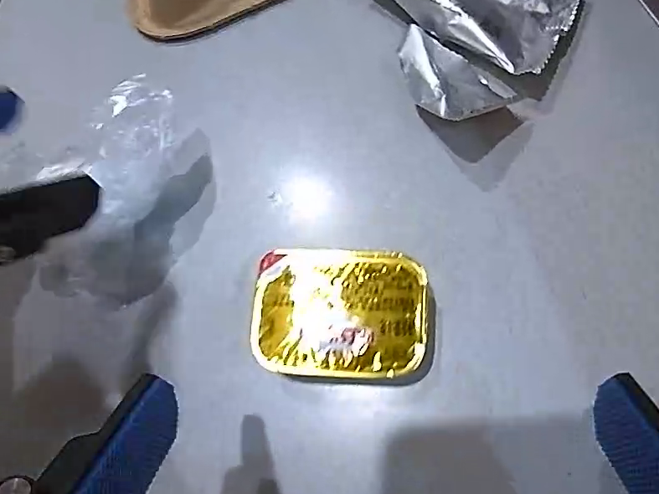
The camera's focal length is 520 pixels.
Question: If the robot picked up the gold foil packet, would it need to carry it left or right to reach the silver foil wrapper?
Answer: right

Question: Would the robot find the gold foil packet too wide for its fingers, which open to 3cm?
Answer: Yes

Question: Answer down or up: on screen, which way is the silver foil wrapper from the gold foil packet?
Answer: up

